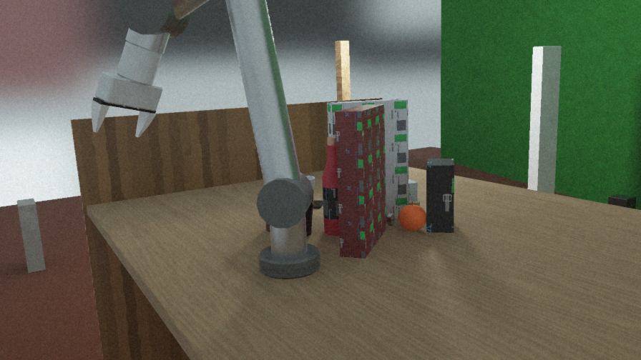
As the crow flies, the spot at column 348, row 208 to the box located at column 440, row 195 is 26.4 centimeters.
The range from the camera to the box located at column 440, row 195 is 120.0 centimeters.
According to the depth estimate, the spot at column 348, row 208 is 105.6 centimeters from the camera.
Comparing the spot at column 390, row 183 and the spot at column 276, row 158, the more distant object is the spot at column 390, row 183.
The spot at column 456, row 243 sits 113.8 centimeters from the camera.
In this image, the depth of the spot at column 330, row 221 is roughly 122.4 centimeters.
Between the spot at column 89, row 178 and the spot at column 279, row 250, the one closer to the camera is the spot at column 279, row 250.
